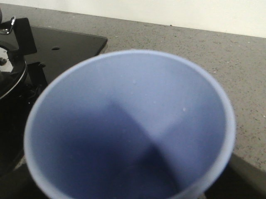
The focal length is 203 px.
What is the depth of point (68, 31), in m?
0.372
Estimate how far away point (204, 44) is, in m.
0.365
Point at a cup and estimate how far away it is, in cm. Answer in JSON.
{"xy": [129, 124], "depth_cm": 12.7}
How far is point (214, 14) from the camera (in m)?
0.390
